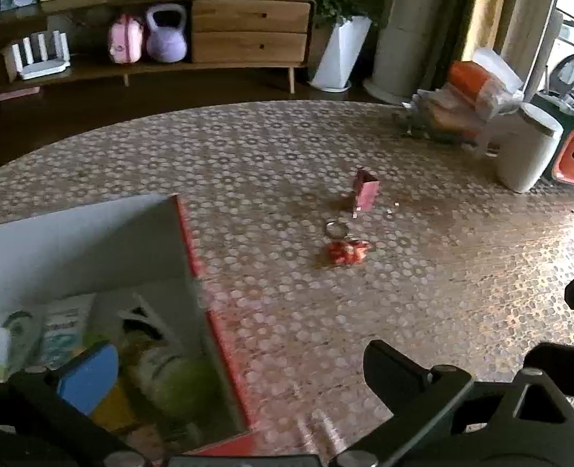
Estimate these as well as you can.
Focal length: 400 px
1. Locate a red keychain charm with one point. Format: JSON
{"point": [347, 250]}
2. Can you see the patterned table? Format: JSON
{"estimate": true}
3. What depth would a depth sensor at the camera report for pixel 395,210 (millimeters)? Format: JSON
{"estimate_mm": 520}
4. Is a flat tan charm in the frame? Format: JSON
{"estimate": false}
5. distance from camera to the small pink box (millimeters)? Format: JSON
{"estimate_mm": 486}
